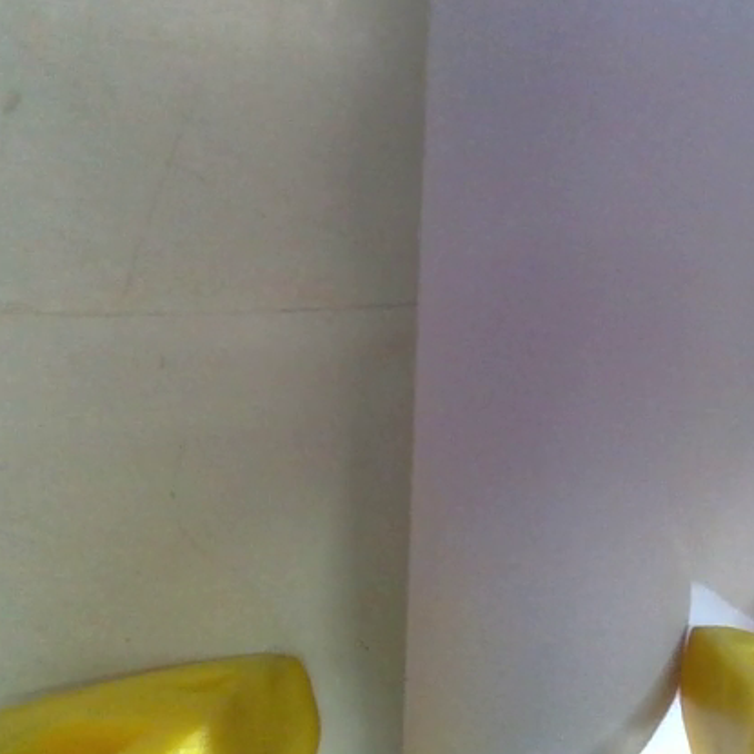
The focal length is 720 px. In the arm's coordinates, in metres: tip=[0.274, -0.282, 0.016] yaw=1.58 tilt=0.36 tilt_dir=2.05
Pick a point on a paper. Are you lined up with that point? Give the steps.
Paper: at (609, 327)
Going straight down, the gripper lands at: (474, 661)
Gap right in the picture: about 0.016 m
Gap up in the picture: about 0.044 m
Picture right, in the arm's axes = (cos(yaw), sin(yaw)) = (cos(1.58), sin(1.58)) = (-0.009, 1.000)
Picture up, in the arm's axes = (-sin(yaw), cos(yaw)) = (-1.000, -0.009)
Move = gap right * picture right + gap up * picture up = 0.016 * (-0.009, 1.000) + 0.044 * (-1.000, -0.009) = (-0.044, 0.016) m
New position = tip + move = (0.274, -0.282) + (-0.044, 0.016) = (0.230, -0.266) m
Distance to move = sqrt((-0.044)^2 + 0.016^2) = 0.047 m
Lined up (within 0.02 m)? 0.047 >= 0.02, so no
